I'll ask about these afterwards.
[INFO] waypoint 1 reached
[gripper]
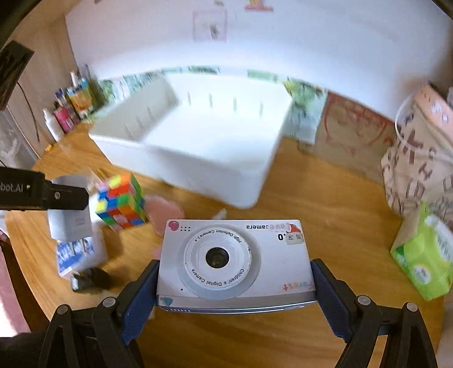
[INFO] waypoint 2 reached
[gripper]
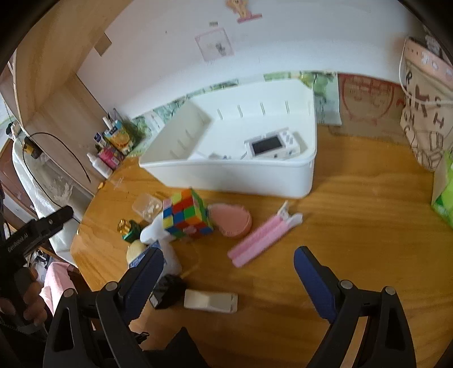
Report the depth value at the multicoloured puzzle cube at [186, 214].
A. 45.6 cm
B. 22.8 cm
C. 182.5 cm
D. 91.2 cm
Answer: B. 22.8 cm
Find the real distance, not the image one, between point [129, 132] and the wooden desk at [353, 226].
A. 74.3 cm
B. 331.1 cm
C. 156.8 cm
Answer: A. 74.3 cm
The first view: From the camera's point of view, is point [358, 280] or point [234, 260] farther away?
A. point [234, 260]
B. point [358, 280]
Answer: B. point [358, 280]
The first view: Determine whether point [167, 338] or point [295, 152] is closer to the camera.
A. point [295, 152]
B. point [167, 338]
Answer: B. point [167, 338]
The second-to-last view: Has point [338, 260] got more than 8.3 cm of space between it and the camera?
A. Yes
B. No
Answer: A. Yes
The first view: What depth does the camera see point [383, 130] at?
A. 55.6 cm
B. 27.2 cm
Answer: B. 27.2 cm
